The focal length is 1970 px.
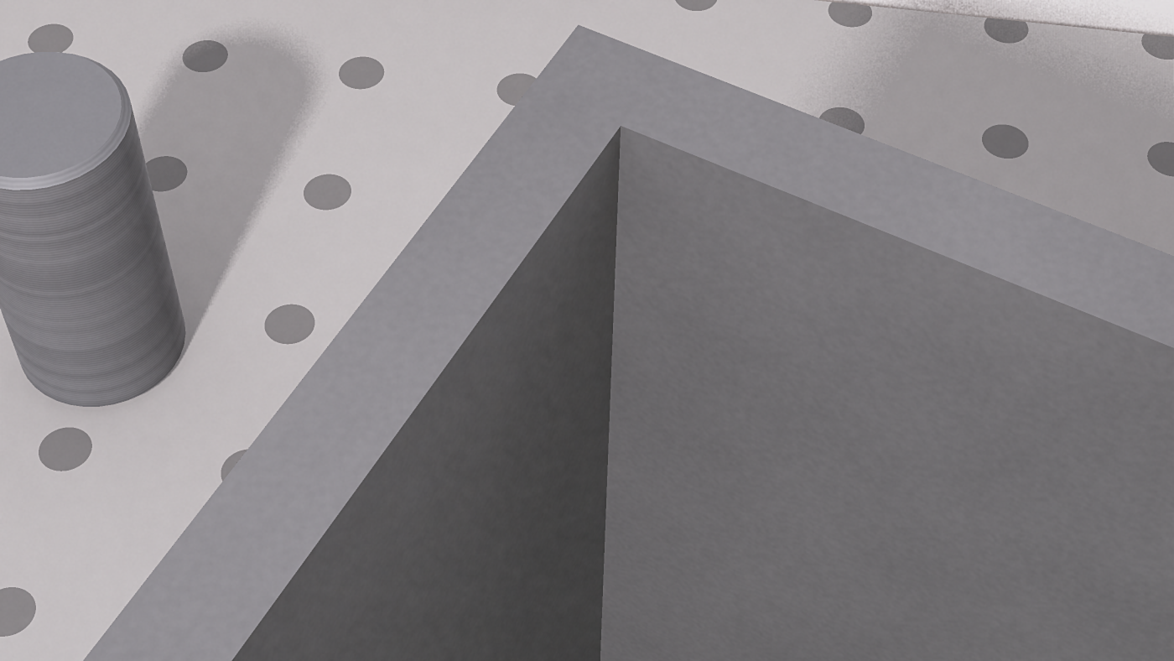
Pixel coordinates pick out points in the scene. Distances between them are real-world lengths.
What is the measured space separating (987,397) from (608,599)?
0.241 ft

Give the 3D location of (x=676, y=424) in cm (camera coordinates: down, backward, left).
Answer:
(0.9, -19.6, -0.9)

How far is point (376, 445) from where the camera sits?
14.7cm

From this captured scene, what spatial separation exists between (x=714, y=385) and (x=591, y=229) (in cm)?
2.5

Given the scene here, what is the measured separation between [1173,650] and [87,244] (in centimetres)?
20.0

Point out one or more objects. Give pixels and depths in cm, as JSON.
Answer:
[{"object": "cylinder", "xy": [81, 236], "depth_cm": 32.0}]

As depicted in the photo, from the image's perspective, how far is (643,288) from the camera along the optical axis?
7.16 inches

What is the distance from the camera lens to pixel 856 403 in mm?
179

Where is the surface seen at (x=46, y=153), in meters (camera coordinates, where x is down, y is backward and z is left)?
(-0.028, -0.312, 0.085)

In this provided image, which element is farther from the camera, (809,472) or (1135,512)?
(809,472)

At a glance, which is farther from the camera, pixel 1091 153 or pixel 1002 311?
pixel 1091 153

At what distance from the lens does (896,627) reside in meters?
0.203

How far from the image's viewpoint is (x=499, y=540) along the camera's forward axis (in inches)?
7.20

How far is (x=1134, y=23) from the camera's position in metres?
0.437

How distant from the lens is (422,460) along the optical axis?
15.5 centimetres

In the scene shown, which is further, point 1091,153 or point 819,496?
point 1091,153

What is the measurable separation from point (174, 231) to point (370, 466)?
247mm

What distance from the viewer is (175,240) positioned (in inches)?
15.02
